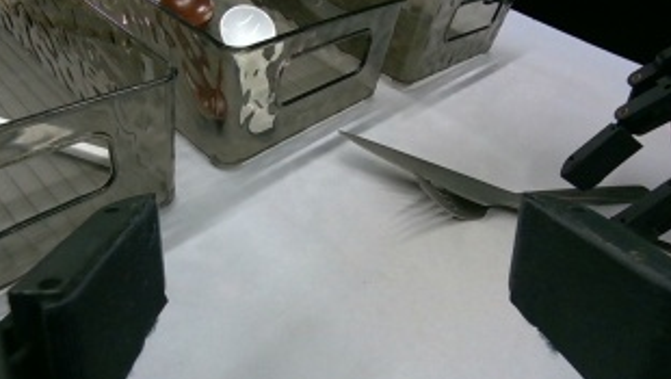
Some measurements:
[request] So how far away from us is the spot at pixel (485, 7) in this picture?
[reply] 390 millimetres
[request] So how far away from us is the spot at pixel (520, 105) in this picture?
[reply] 395 millimetres
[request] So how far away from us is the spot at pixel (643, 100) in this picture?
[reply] 267 millimetres
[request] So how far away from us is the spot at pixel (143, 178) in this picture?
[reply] 210 millimetres
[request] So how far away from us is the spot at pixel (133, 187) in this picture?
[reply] 207 millimetres
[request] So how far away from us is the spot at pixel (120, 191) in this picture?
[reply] 202 millimetres
